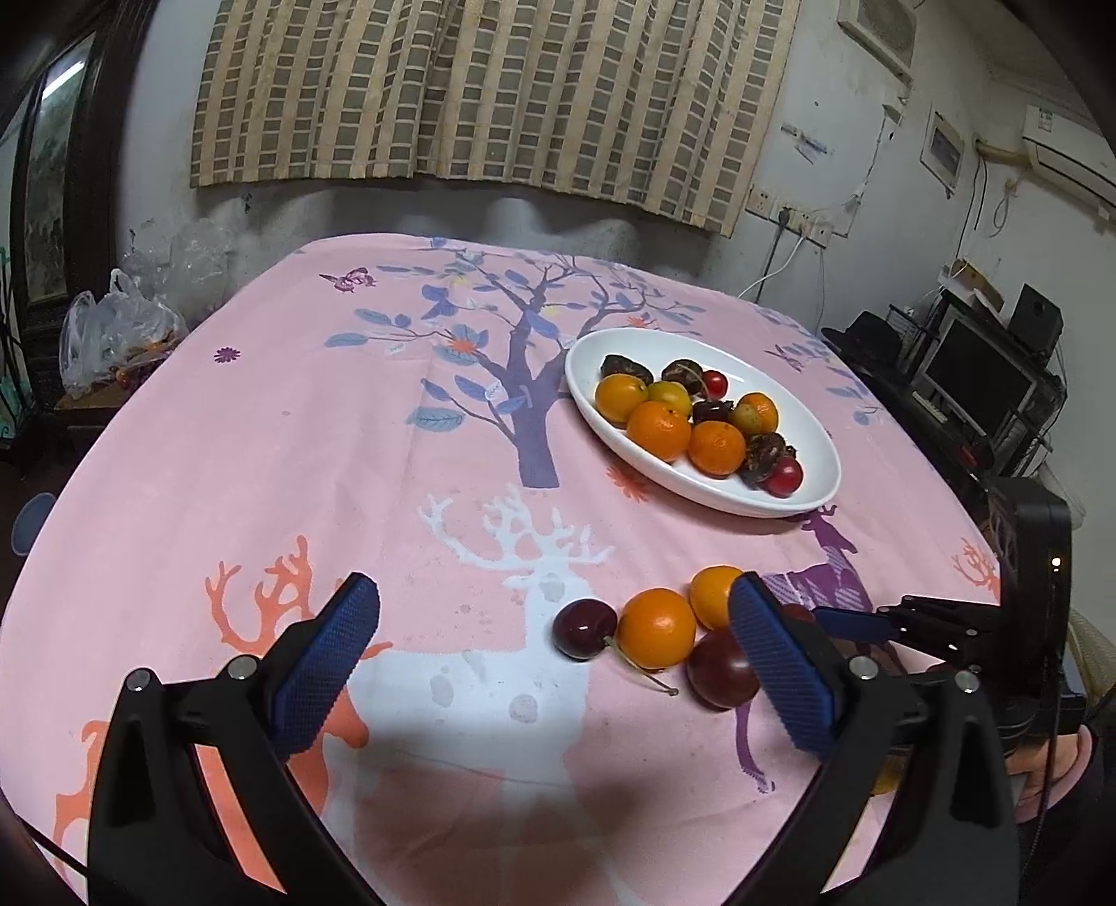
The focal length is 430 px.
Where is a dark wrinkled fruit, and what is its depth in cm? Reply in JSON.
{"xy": [614, 363], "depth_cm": 35.9}
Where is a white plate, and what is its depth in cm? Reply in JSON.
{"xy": [649, 347], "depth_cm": 42.2}
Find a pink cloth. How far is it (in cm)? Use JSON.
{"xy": [374, 413], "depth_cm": 27.9}
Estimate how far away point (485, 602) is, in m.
0.199
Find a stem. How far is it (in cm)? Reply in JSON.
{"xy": [610, 640], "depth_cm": 18.3}
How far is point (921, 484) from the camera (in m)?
0.376
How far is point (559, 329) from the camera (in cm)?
43.5
